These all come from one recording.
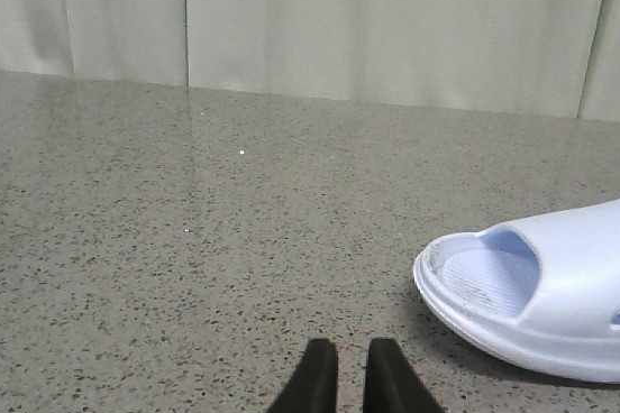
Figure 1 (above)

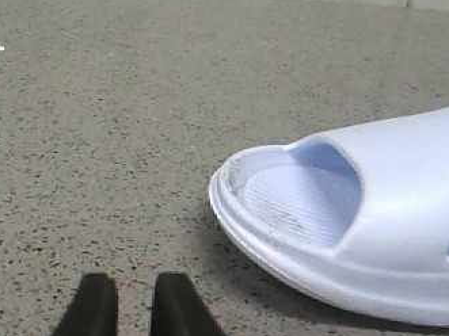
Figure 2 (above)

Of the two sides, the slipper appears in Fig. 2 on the right.
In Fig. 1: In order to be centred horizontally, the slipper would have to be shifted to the left.
